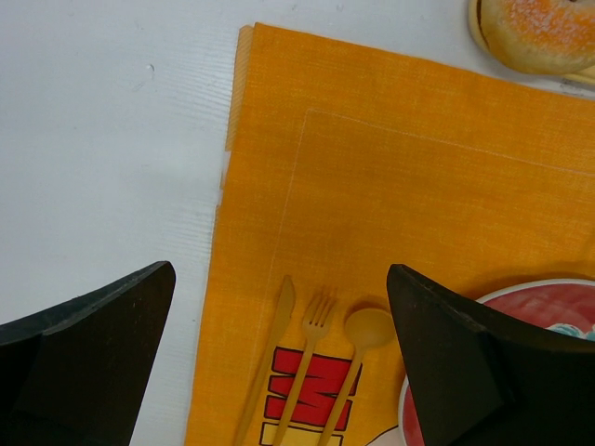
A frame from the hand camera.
What is the separation between the fingertips and the donut at (535,36)?
About 19.3 centimetres
